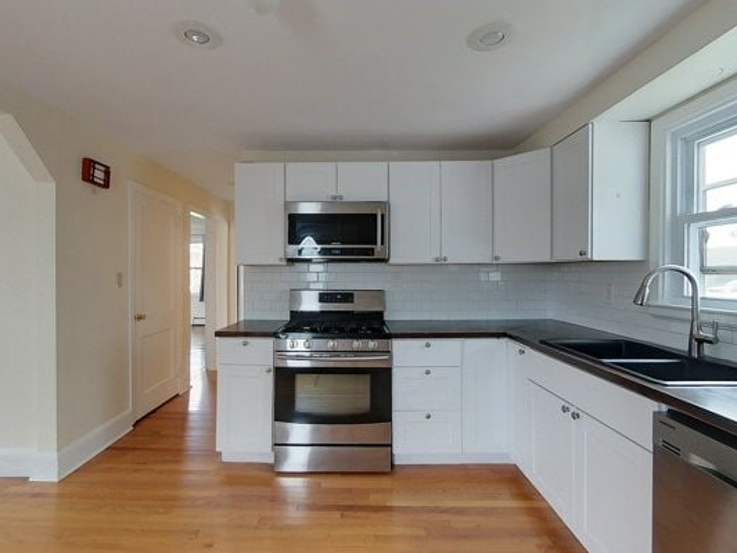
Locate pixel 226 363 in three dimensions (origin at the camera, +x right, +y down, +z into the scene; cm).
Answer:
(-97, 60, 273)

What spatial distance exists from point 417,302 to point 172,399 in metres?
2.73

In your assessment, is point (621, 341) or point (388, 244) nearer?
point (621, 341)

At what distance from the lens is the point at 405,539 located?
6.64 ft

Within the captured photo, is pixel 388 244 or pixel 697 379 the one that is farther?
pixel 388 244

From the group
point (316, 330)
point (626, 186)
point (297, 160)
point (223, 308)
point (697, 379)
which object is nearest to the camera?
point (697, 379)

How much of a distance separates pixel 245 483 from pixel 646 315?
2.57 metres

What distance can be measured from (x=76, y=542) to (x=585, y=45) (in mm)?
3360

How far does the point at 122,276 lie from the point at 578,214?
3.36 metres

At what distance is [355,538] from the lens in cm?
202

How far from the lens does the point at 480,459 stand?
281cm

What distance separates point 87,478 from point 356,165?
278 centimetres

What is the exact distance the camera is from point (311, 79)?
216 centimetres

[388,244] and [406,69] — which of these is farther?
[388,244]

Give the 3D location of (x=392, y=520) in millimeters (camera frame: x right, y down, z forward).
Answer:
(127, 1302, 2177)

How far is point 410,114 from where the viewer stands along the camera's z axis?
8.64 feet

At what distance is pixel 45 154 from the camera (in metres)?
2.41

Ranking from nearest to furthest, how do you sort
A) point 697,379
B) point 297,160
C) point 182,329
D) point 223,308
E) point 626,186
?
1. point 697,379
2. point 626,186
3. point 297,160
4. point 182,329
5. point 223,308

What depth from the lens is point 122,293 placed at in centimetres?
324

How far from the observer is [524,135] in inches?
123

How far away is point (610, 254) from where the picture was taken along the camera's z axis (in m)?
2.36

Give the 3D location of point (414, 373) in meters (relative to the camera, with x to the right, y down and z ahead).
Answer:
(0.31, 0.65, 2.76)

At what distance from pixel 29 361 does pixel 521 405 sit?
3124 mm
